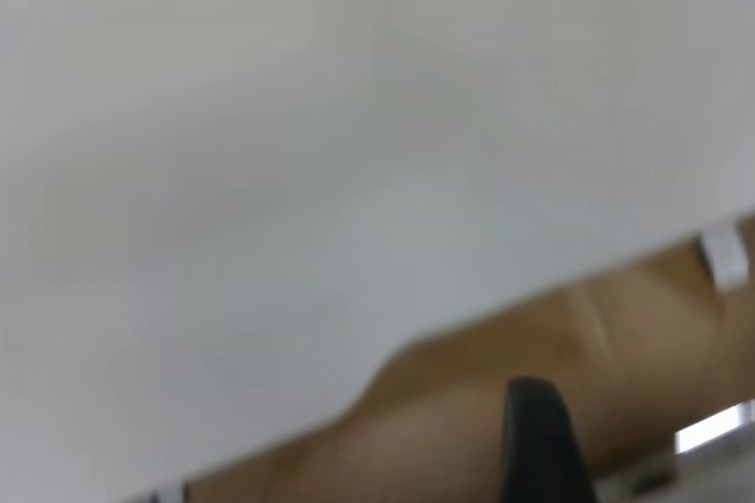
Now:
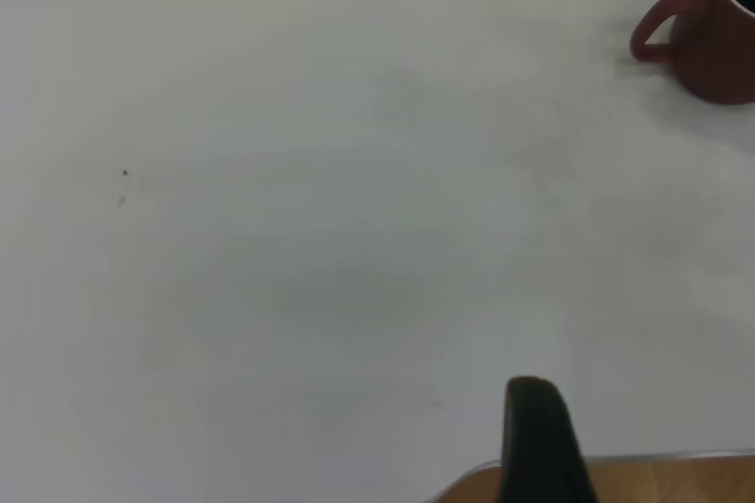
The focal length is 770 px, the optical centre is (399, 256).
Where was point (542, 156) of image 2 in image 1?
out of view
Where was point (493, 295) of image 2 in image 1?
[361, 168]
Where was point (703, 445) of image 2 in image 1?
[601, 259]
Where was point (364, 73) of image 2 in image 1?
out of view
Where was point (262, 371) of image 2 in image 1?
[140, 322]
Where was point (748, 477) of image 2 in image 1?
hidden
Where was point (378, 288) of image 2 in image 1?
[237, 195]
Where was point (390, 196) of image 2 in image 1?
[218, 87]
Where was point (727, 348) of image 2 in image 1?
[606, 154]
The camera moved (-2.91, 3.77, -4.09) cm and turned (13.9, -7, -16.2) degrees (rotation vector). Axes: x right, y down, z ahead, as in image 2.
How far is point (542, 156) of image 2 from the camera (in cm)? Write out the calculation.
Match in image 1: out of view, so can't triangulate
Depth ~ 56.1 cm
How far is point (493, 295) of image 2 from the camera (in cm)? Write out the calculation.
Match in image 1: (361, 168)
Lens distortion: small
Without the rotation = (361, 168) rotated by (-13.9, 7, 16.2) degrees = (454, 360)
Parallax in y = 360 - 295 = 65 px
Pixels from centre = 360 - 256 = 104 px
Depth = (focal length * move down - pixels from centre * move ahead) / parallax = (770 * 3.77 - 104 * (-4.09)) / 65 = (2902.9 - (-425.36)) / 65 = 3328.26 / 65 = 51.2 cm
